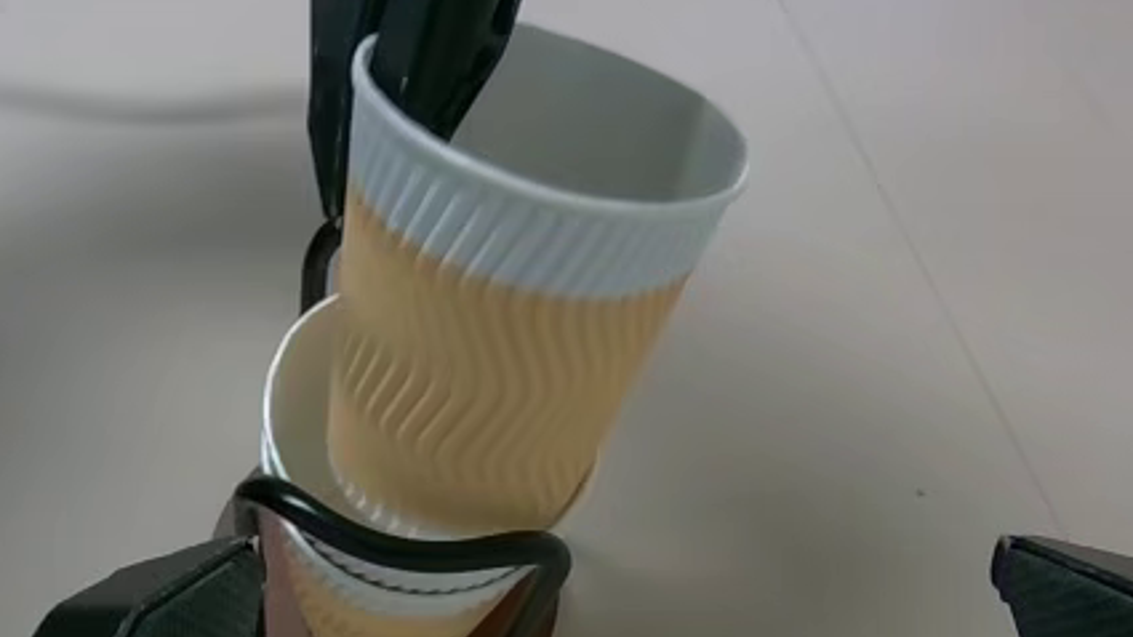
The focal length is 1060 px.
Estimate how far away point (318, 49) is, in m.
0.177
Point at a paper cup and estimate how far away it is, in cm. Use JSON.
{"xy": [521, 254], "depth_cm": 15.5}
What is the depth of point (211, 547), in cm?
9.8
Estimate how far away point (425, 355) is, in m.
0.175
